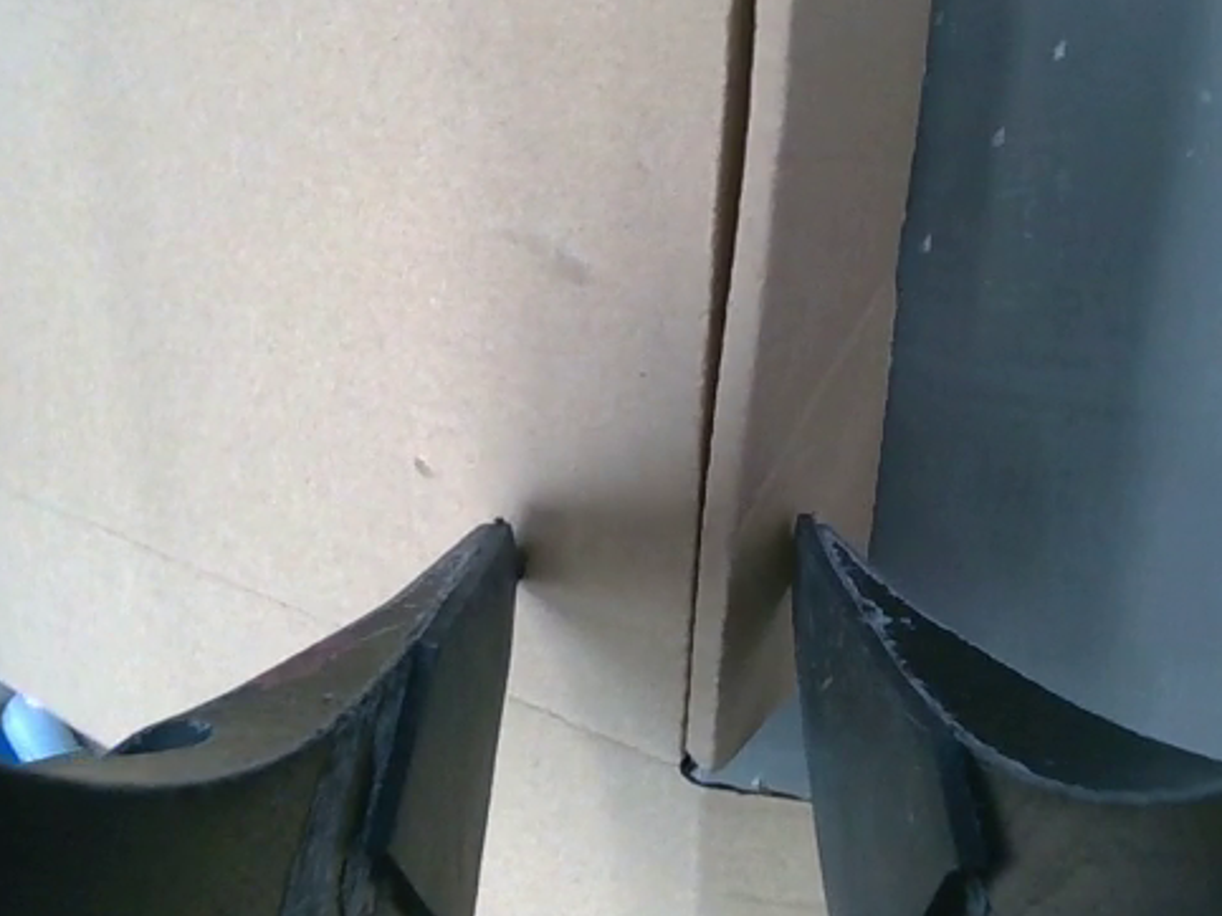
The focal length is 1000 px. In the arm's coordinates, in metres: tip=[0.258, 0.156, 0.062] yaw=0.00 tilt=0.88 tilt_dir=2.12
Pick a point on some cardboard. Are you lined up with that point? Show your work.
Cardboard: pixel (340, 148)
Going straight down, the gripper lands at: (655, 542)
Offset right in the picture: about -0.046 m
Offset up in the picture: about 0.058 m
Picture right, in the arm's axes = (cos(yaw), sin(yaw)) = (cos(0.00), sin(0.00)) = (1.000, 0.000)
Picture up, in the arm's axes = (-sin(yaw), cos(yaw)) = (0.000, 1.000)
Move = offset right * picture right + offset up * picture up = -0.046 * (1.000, 0.000) + 0.058 * (0.000, 1.000) = (-0.046, 0.058) m
New position = tip + move = (0.258, 0.156) + (-0.046, 0.058) = (0.212, 0.214) m
Distance to move = sqrt((-0.046)^2 + 0.058^2) = 0.074 m
Lined up (within 0.02 m)? 0.074 >= 0.02, so no
